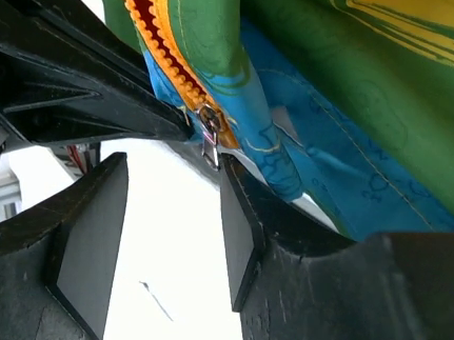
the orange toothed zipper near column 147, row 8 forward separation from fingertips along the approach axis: 2.6 centimetres
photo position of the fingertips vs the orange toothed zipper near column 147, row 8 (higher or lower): lower
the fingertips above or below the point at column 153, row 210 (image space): above
